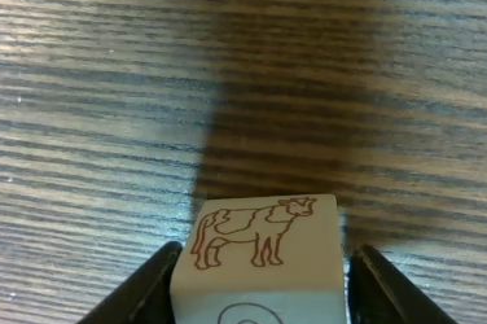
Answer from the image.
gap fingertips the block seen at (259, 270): 2.0 centimetres
